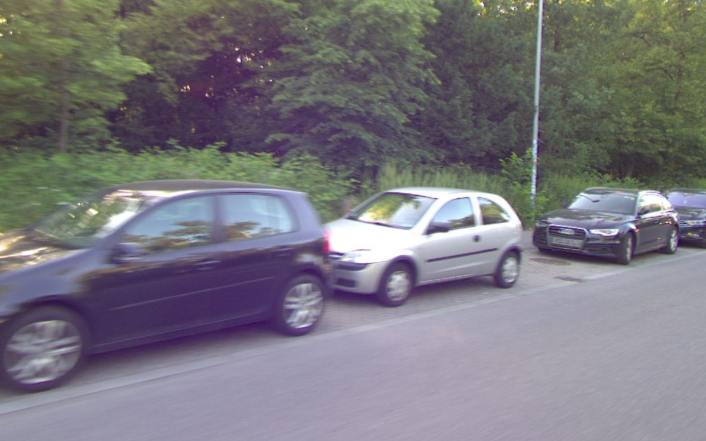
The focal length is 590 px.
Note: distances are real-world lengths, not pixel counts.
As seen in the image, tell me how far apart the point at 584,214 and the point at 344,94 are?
6307 mm

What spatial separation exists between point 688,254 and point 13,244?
46.7 ft

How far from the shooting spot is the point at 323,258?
618 cm

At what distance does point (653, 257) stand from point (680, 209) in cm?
218

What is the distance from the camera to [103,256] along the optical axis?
450cm

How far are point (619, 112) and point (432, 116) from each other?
55.7 feet

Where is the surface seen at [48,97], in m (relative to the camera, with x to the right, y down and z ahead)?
(-6.58, -2.56, 12.03)

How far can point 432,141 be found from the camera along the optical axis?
17651 millimetres

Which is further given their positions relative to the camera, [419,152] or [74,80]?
[419,152]

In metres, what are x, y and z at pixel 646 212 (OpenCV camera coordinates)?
(6.16, -0.20, 13.35)

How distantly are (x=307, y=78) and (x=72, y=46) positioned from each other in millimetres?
6698

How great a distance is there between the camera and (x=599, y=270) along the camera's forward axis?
11.4 metres

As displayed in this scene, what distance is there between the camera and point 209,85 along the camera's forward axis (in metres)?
25.2

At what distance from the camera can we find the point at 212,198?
5.29 metres

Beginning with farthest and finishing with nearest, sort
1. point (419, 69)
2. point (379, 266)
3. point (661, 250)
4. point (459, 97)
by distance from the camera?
1. point (459, 97)
2. point (419, 69)
3. point (661, 250)
4. point (379, 266)

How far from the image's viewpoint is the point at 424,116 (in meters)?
18.3

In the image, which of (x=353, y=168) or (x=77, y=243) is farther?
(x=353, y=168)

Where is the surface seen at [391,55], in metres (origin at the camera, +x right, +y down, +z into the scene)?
(1.07, -4.51, 16.72)

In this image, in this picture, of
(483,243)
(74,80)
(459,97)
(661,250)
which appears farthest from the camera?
(459,97)

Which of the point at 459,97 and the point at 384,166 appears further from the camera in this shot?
the point at 459,97

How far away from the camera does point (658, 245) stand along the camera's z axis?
13843mm

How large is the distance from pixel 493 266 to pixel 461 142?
10.2 meters

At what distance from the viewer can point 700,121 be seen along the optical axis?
30.5 meters
